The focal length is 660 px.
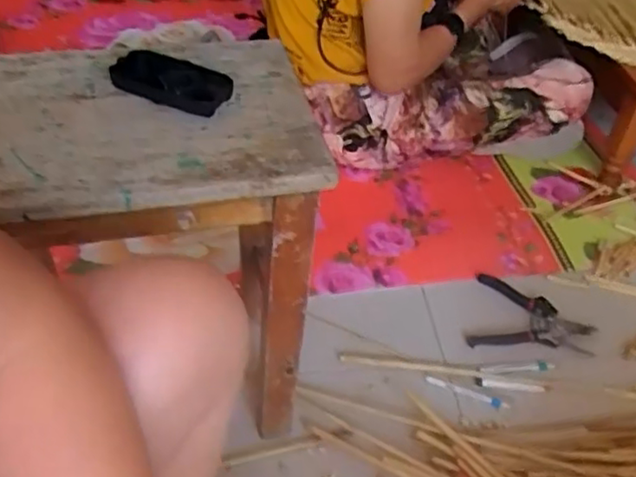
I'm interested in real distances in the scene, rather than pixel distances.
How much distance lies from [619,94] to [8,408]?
1.248 m

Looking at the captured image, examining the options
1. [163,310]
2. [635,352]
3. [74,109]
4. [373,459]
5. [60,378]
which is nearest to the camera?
[60,378]

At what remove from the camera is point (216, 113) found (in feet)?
2.010

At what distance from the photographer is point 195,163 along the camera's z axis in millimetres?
559

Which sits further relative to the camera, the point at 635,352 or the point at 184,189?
the point at 635,352

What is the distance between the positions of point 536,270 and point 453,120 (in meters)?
0.308

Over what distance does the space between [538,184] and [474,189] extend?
6.11 inches

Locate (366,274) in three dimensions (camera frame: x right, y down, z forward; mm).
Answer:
(82, 60, 1103)

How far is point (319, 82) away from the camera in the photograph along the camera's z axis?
1180mm

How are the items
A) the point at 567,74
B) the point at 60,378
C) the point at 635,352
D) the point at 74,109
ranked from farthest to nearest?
the point at 567,74 → the point at 635,352 → the point at 74,109 → the point at 60,378

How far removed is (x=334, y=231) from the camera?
1.207m

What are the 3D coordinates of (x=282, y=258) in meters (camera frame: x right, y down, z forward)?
(-0.033, 0.019, 0.627)

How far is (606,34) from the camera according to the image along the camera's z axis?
4.228 ft

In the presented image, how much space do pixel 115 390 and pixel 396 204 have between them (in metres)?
0.930

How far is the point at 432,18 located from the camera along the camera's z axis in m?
1.146

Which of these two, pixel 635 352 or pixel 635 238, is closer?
pixel 635 352

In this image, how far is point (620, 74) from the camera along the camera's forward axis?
1234 millimetres

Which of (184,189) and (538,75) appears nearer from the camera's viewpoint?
(184,189)

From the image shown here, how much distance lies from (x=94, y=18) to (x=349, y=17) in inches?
35.22

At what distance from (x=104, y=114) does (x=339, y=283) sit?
0.582 meters

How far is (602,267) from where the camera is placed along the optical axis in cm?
113.2

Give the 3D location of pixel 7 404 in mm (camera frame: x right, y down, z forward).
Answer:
(-148, 79, 316)

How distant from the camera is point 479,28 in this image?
134.8cm
